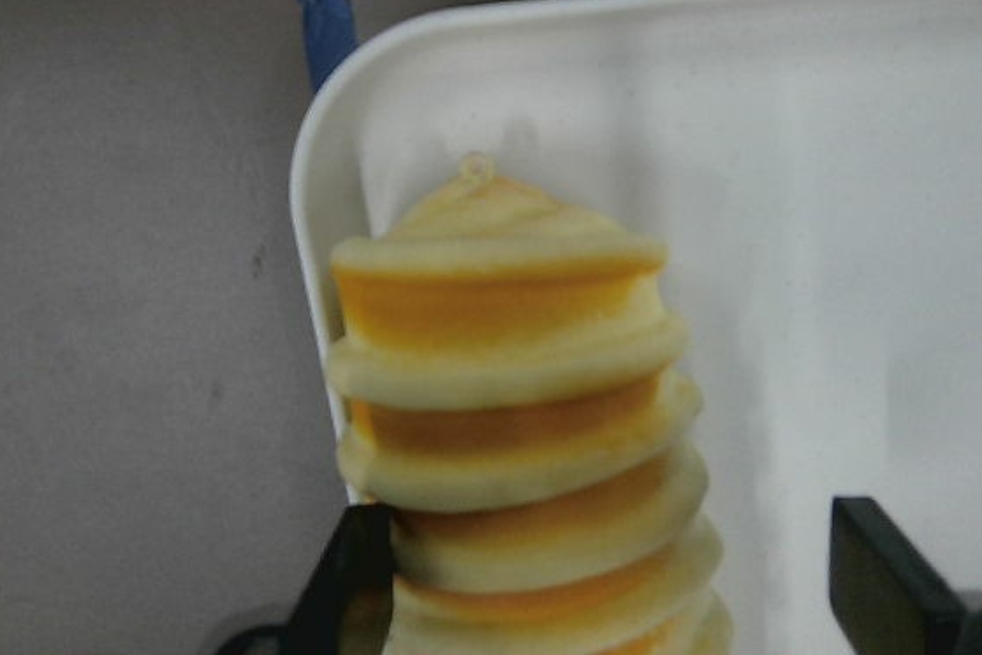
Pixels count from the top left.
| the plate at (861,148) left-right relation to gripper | right |
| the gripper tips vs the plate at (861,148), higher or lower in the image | lower |
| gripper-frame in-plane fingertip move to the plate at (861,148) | right: 4.9 centimetres, up: 7.4 centimetres |
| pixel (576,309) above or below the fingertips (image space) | above |
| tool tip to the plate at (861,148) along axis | 0.6 centimetres |
